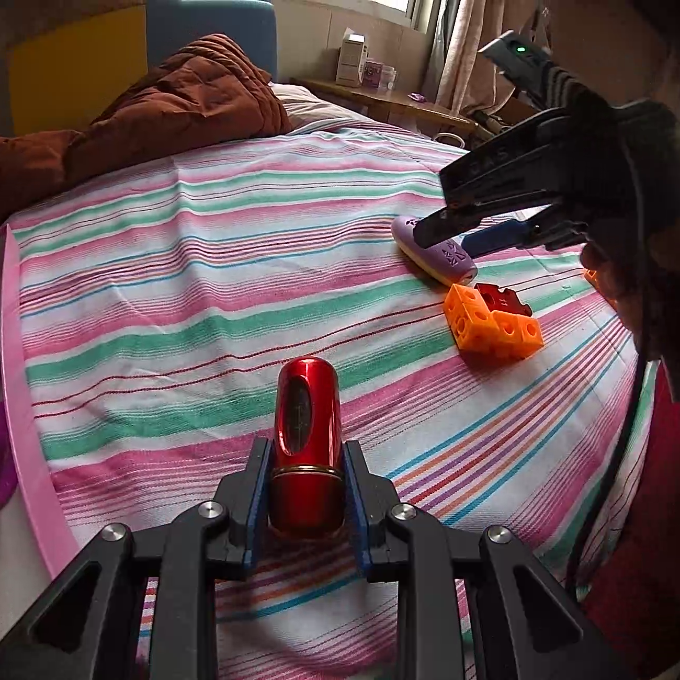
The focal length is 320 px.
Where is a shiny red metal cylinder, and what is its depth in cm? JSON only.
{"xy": [305, 485], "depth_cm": 9.6}
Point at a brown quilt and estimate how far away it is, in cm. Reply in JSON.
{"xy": [177, 121], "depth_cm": 26.9}
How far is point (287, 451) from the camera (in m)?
0.11
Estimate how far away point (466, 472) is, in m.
0.13
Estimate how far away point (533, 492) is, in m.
0.12
